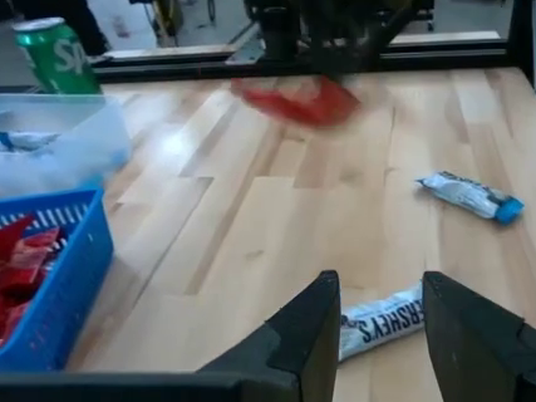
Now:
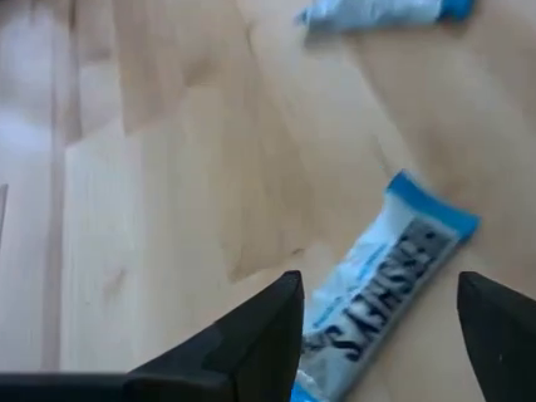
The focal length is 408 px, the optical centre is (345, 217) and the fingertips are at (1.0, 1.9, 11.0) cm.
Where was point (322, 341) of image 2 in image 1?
[355, 325]
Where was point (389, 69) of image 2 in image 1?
[453, 228]
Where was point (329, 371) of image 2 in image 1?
[351, 339]
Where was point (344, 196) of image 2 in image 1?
[396, 273]
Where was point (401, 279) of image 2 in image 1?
[405, 318]
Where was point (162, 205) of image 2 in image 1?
[298, 231]
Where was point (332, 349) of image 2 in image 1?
[357, 330]
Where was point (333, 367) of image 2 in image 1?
[353, 339]
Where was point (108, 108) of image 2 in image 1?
[289, 169]
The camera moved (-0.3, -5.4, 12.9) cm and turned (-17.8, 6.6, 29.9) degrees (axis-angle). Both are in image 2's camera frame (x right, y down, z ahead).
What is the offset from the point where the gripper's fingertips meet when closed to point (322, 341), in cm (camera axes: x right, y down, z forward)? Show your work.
In image 1: (355, 325)
Lens distortion: small
Without the rotation = (355, 325) rotated by (17.8, -6.6, -29.9) degrees = (329, 194)
Disparity in y = 194 - 341 = -147 px
Pixels from centre = 194 - 217 = -23 px
Depth = (focal length · move down - pixels from centre · move ahead) / disparity = (408 · (-5.4) - (-23) · 12.9) / (-147) = (-2203.2 - (-296.7)) / (-147) = -1906.5 / (-147) = 13.0 cm
Right of the camera = (x - centre x) · depth / focal length = (322 - 345) · 13.0 / 408 = -0.7 cm
Down from the camera = (y - centre y) · depth / focal length = (341 - 217) · 13.0 / 408 = 4.0 cm
From the fingertips = (right, down, depth) - fingertips = (-0.7, 4.0, 13.0) - (1.0, 1.9, 11.0) = (-1.7, 2.1, 2.0) cm
Would closing now pinch that exact spot? no
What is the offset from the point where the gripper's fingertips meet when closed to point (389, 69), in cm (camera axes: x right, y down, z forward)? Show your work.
In image 1: (453, 228)
Lens distortion: small
Without the rotation = (453, 228) rotated by (17.8, -6.6, -29.9) degrees = (368, 59)
Disparity in x = 368 - 389 = -21 px
Pixels from centre = 368 - 345 = 23 px
Depth = (focal length · move right - pixels from centre · move ahead) / disparity = (408 · (-0.3) - 23 · 12.9) / (-21) = (-122.4 - 296.7) / (-21) = -419.1 / (-21) = 20.0 cm
Right of the camera = (x - centre x) · depth / focal length = (389 - 345) · 20.0 / 408 = 2.2 cm
Down from the camera = (y - centre y) · depth / focal length = (69 - 217) · 20.0 / 408 = -7.3 cm
From the fingertips = (right, down, depth) - fingertips = (2.2, -7.3, 20.0) - (1.0, 1.9, 11.0) = (1.2, -9.2, 9.0) cm
Would closing now pinch that exact spot? no
